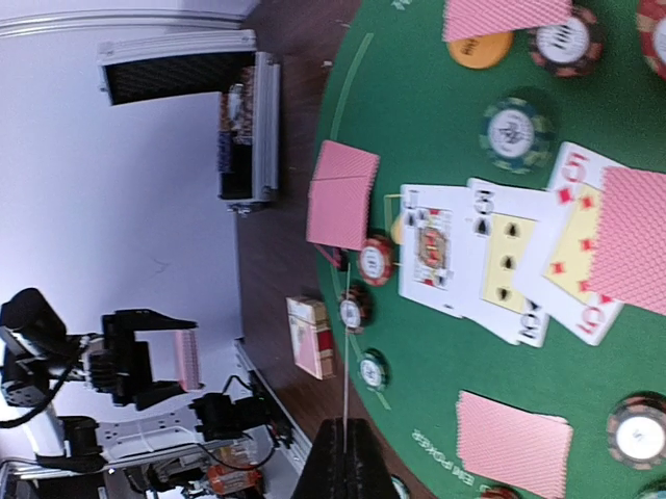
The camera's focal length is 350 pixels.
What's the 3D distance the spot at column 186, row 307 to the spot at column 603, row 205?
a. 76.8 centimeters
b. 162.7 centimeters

a

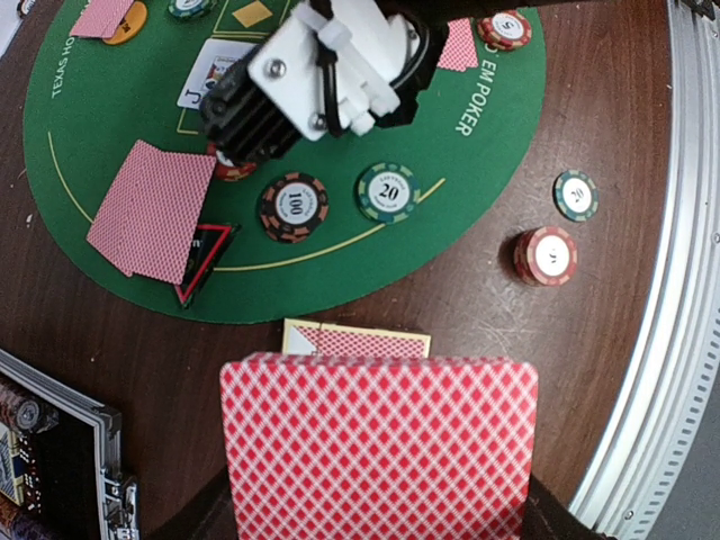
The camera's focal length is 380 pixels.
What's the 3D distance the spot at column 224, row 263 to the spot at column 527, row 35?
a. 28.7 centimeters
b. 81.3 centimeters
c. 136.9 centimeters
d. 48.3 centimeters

a

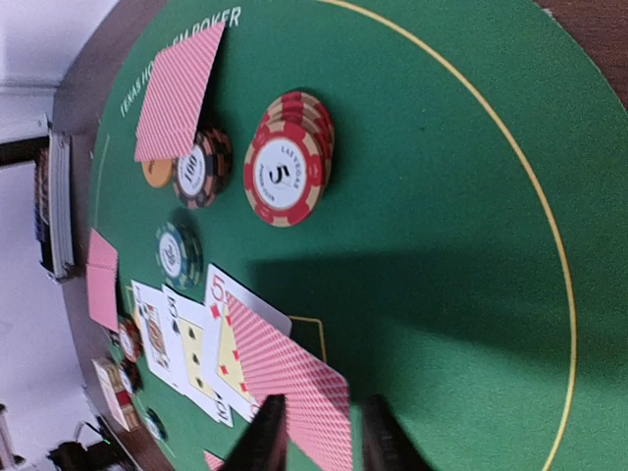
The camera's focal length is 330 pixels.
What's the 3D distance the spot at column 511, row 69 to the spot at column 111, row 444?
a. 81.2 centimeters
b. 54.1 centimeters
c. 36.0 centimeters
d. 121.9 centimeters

a

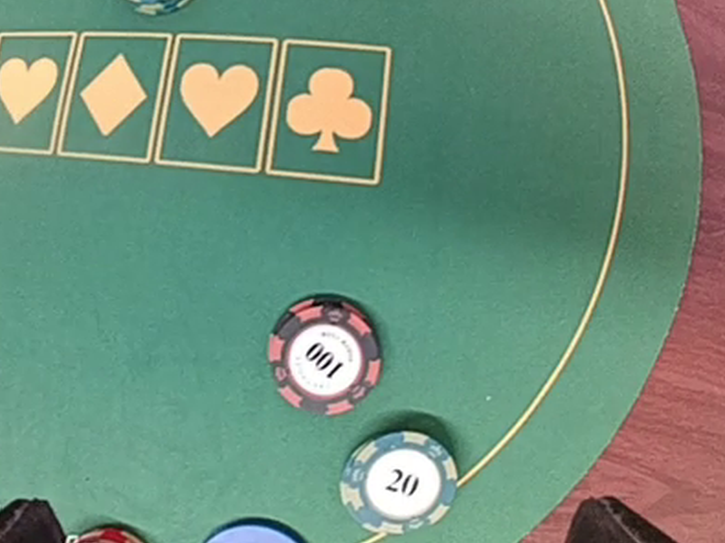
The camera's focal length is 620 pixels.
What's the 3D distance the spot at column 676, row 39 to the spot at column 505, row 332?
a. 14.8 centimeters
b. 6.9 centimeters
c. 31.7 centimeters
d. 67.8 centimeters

a

